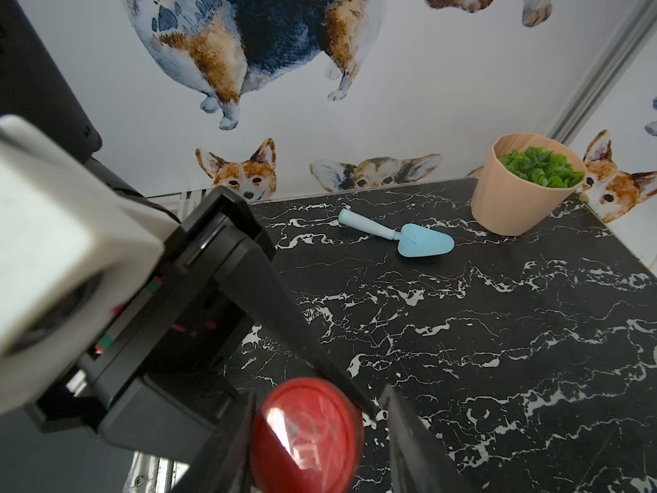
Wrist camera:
1. Guess how far the spot at (x=518, y=120) is from the lens. [inches]
Roughly 22.2in
2. Guess how far the lid located at (x=306, y=440) is from the lens. [inches]
Roughly 3.1in
3. Guess how far the spot at (x=223, y=349) is from the lens. [inches]
Roughly 5.2in
4. Guess how far the spot at (x=437, y=63) is from the lens. [inches]
Roughly 17.9in
5. Guess how far the spot at (x=169, y=155) is from the lens. [inches]
Roughly 19.4in
